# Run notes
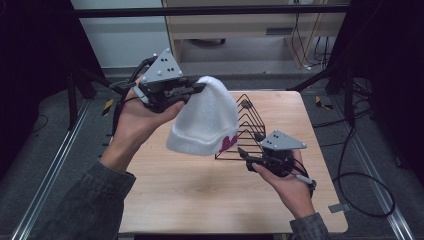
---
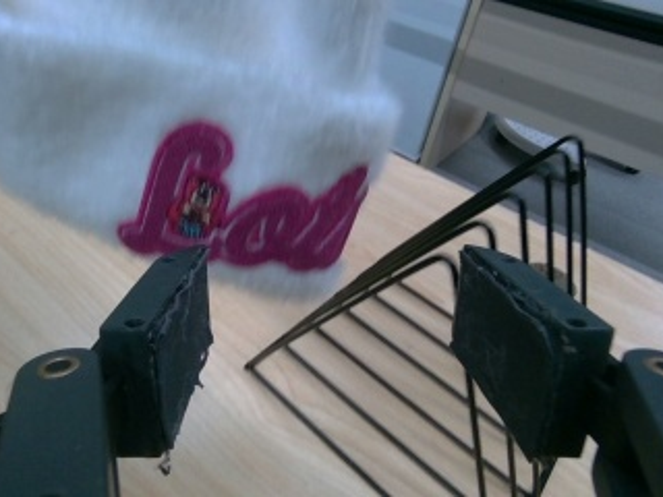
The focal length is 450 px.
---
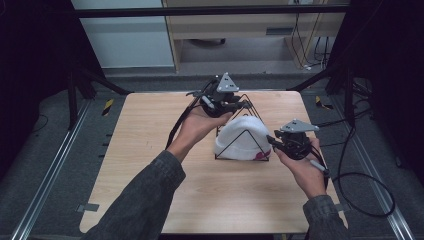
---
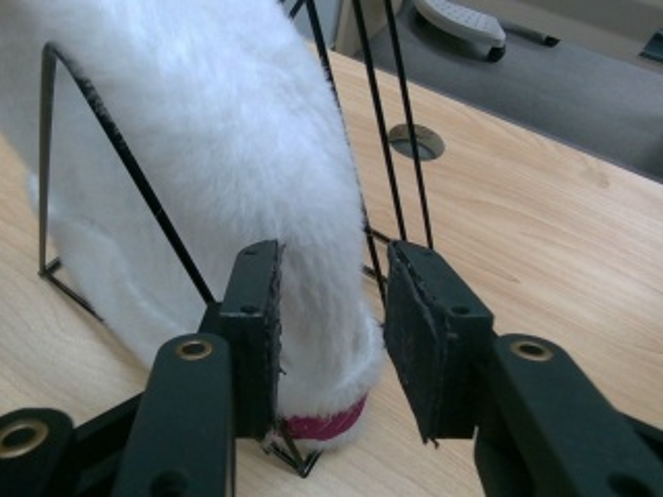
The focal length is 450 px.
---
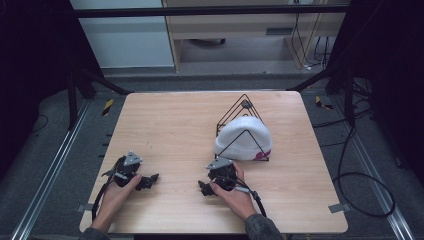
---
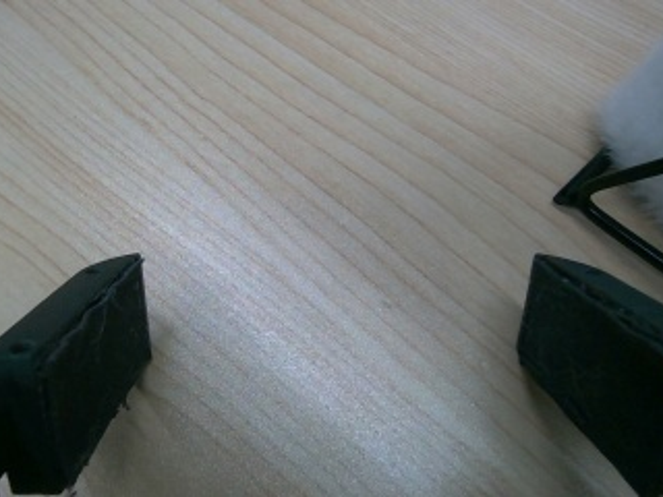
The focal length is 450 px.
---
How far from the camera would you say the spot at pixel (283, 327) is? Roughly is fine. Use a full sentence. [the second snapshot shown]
The spot at pixel (283, 327) appears at a camera distance of 14 inches.
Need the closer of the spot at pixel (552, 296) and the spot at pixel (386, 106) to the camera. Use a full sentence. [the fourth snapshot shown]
Between the spot at pixel (552, 296) and the spot at pixel (386, 106), the one that comes first in depth is the spot at pixel (552, 296).
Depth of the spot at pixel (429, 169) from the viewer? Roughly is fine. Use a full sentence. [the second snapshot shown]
Looking through the camera, the spot at pixel (429, 169) is about 67 inches away.
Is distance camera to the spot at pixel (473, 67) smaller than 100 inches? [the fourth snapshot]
yes
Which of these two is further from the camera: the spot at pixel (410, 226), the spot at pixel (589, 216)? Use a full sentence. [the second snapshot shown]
Of the spot at pixel (410, 226) and the spot at pixel (589, 216), the one with the larger depth is the spot at pixel (589, 216).
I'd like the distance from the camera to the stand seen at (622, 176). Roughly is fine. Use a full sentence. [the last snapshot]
The stand seen at (622, 176) lies at roughly 4 inches from the camera.
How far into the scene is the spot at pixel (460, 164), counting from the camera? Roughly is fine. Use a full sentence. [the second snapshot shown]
Looking through the camera, the spot at pixel (460, 164) is about 70 inches away.
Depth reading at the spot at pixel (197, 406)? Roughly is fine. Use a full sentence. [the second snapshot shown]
In camera coordinates, the spot at pixel (197, 406) has a depth of 11 inches.
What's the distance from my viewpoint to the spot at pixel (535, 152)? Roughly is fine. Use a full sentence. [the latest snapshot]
Along the camera's viewing axis, the spot at pixel (535, 152) is 5 inches out.
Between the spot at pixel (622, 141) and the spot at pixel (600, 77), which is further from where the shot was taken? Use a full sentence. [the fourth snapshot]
Given the spot at pixel (600, 77) and the spot at pixel (622, 141), the farther one from the lens is the spot at pixel (600, 77).
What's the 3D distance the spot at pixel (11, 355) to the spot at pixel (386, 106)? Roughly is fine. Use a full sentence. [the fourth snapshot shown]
Going straight from the spot at pixel (11, 355) to the spot at pixel (386, 106) covers 14 inches.
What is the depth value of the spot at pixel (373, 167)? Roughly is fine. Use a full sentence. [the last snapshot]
Relative to the camera, the spot at pixel (373, 167) sits at a depth of 5 inches.
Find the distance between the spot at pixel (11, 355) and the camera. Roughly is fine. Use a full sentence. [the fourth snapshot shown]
The estimated depth of the spot at pixel (11, 355) from the camera is 9 inches.
